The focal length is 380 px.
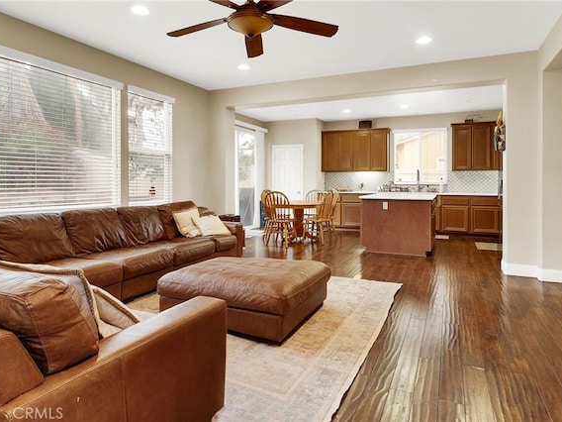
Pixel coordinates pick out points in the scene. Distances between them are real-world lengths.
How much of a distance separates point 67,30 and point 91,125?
39.5 inches

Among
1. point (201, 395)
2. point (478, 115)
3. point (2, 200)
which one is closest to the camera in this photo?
point (201, 395)

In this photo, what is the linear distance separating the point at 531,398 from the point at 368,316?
1294 millimetres

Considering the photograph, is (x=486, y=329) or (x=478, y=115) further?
(x=478, y=115)

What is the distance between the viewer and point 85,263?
3117 millimetres

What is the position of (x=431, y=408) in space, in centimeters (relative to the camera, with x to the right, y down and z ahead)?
(72, 94, 181)

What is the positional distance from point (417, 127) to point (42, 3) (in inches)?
292

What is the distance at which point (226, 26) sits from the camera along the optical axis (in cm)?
381

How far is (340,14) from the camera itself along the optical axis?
11.6 ft

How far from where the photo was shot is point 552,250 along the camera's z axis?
13.9 ft

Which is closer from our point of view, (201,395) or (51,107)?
(201,395)

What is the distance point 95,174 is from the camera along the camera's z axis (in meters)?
4.45

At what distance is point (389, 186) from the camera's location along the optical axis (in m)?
8.82

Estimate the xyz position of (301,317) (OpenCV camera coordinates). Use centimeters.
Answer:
(15, 78, 277)

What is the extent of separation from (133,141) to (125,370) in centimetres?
437

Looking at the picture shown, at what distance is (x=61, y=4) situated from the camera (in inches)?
131

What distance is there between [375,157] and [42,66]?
6.82 m

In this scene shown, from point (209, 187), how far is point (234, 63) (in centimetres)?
221

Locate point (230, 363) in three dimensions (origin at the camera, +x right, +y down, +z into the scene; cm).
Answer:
(-30, 91, 224)

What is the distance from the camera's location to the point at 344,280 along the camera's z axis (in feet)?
13.7

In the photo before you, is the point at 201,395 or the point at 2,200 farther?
the point at 2,200

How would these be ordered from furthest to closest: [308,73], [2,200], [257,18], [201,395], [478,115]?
[478,115] > [308,73] > [2,200] > [257,18] > [201,395]

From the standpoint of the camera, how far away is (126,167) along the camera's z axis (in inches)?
191
